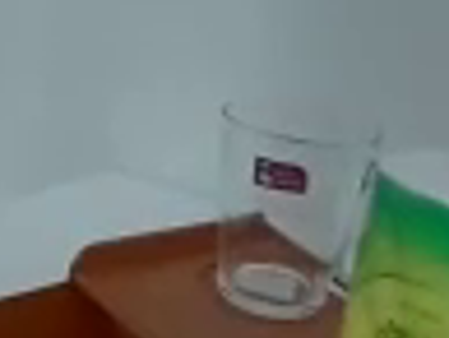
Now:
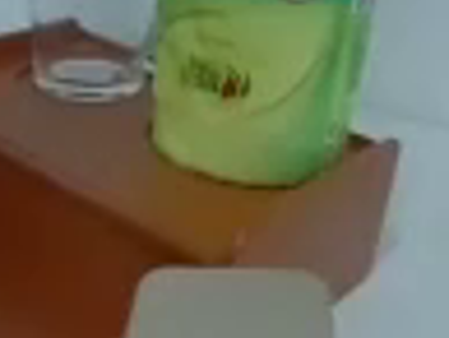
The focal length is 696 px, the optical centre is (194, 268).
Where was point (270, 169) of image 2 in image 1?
out of view
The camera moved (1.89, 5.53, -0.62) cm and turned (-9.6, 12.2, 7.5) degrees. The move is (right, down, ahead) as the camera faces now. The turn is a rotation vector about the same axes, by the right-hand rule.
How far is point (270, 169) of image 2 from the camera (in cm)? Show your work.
Match in image 1: out of view, so can't triangulate
Depth ≈ 29.3 cm
